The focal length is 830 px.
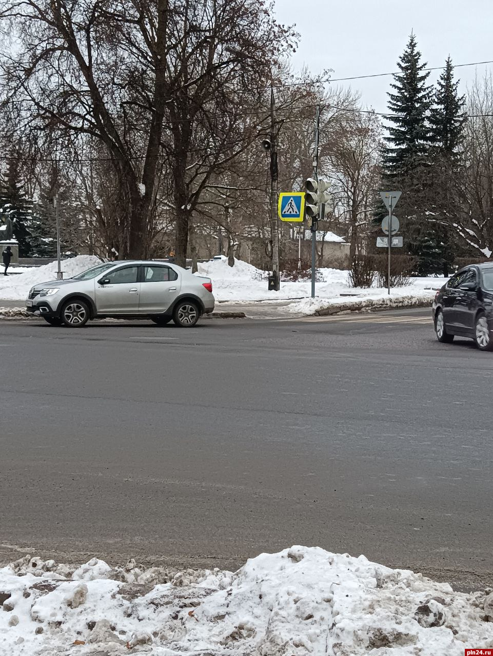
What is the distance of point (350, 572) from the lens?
3572 millimetres

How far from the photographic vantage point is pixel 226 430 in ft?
23.4

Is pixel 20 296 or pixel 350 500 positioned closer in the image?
pixel 350 500

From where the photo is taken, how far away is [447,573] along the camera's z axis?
3955 mm

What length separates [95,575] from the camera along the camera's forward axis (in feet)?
12.2

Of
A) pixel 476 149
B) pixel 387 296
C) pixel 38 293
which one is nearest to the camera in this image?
pixel 38 293

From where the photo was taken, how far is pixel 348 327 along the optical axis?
1864 centimetres

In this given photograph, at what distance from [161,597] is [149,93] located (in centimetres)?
2733

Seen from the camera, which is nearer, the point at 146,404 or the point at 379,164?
the point at 146,404

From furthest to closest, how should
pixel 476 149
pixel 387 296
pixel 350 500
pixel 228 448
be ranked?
1. pixel 476 149
2. pixel 387 296
3. pixel 228 448
4. pixel 350 500

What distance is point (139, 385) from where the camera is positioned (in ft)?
31.6

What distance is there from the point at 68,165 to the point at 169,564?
25151 mm

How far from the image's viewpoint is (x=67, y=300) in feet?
58.5

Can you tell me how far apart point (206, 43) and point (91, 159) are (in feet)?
18.8

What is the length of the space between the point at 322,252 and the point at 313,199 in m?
42.5

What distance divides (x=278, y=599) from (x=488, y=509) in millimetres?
2156

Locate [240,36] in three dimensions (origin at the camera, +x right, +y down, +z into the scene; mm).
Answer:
(-212, -10025, 28391)

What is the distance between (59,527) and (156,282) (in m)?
14.2

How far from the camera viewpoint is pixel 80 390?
9.20 meters

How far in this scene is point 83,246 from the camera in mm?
45656

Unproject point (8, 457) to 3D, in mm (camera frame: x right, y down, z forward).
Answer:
(-1755, 961, 6102)

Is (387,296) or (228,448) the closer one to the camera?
(228,448)

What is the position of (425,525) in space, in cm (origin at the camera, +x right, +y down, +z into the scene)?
(102, 112, 470)
